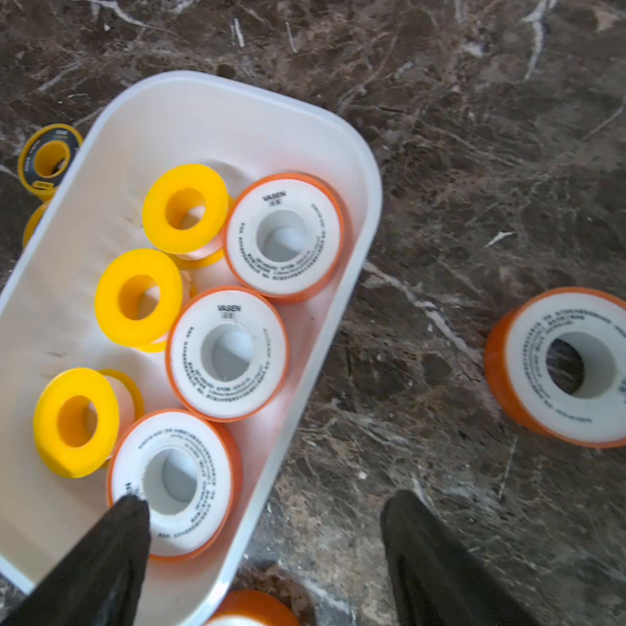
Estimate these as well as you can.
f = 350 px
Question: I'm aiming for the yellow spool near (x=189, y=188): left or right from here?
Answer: left

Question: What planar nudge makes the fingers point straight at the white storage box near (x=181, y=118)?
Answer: 0.053 metres to the left, 0.090 metres up

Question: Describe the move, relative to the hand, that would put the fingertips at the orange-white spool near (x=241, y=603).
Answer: 0.014 metres to the left, 0.121 metres down, 0.037 metres forward

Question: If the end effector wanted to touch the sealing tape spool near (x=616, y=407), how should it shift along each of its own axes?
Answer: 0.166 metres to the right, 0.025 metres down, 0.068 metres forward

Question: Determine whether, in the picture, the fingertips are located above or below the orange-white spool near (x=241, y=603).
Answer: above

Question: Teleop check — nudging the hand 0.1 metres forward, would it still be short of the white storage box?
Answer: yes

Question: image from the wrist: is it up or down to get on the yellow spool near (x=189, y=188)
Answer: up

